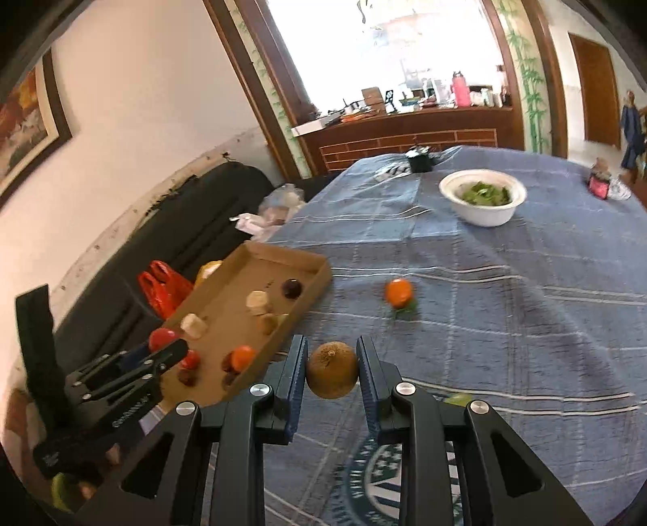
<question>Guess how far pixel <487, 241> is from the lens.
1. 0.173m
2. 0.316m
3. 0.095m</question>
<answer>2.</answer>
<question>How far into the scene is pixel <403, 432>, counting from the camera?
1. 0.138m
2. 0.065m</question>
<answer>2.</answer>
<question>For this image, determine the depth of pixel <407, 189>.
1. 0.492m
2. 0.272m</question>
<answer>1.</answer>
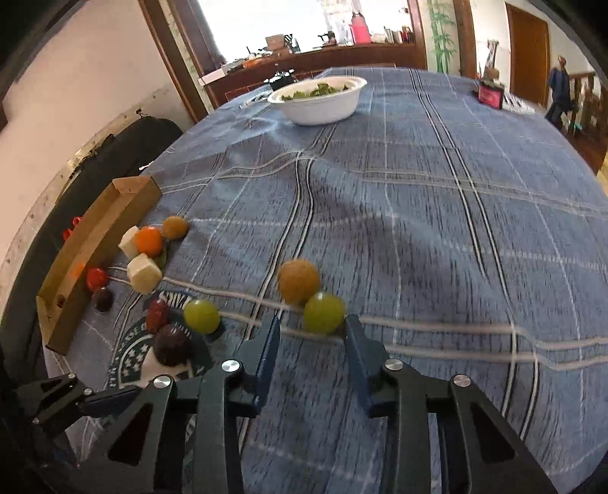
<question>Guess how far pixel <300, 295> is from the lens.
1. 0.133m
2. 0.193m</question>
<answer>1.</answer>
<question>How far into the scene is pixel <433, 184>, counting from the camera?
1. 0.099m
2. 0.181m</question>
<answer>2.</answer>
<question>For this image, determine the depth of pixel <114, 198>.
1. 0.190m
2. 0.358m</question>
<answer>2.</answer>
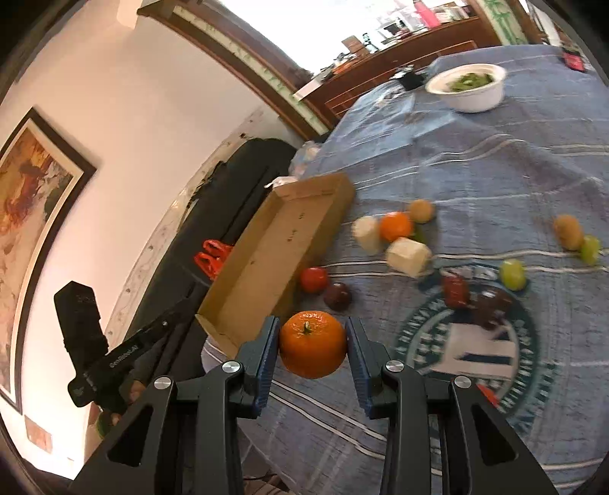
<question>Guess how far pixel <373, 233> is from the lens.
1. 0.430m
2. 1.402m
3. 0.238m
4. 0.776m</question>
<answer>3.</answer>
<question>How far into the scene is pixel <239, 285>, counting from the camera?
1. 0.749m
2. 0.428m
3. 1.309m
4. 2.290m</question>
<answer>2.</answer>
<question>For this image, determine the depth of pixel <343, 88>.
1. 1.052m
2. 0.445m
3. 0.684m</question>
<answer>1.</answer>
